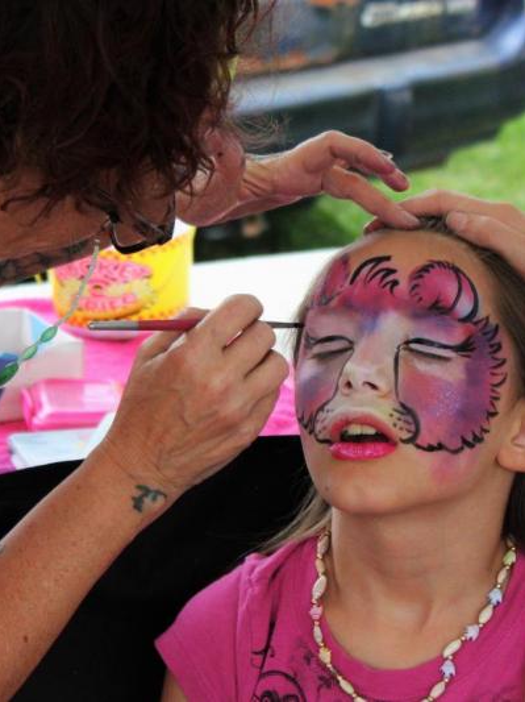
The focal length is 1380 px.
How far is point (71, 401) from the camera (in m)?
2.400
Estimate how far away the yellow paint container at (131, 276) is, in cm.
260.7
